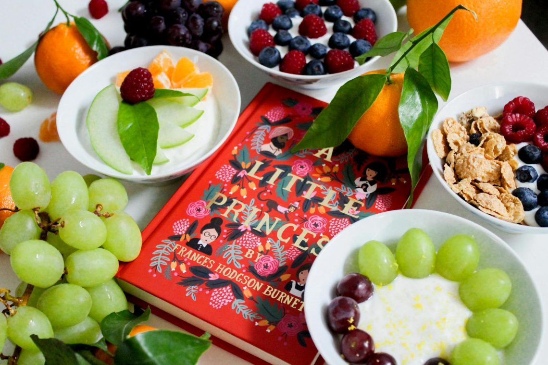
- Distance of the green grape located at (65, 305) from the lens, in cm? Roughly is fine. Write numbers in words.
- forty-three centimetres
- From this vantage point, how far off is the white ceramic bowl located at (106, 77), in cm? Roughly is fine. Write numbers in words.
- fifty-seven centimetres
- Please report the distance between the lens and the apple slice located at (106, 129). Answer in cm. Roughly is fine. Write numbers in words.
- fifty-three centimetres
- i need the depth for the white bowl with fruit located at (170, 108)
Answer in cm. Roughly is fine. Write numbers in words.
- fifty-four centimetres
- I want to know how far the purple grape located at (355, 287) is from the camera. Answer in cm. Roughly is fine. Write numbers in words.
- forty-four centimetres
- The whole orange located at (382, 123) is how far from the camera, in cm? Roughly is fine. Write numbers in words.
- fifty-one centimetres
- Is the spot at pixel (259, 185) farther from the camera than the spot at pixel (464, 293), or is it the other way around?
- the spot at pixel (259, 185)
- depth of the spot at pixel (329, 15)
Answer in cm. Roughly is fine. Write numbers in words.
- fifty-nine centimetres
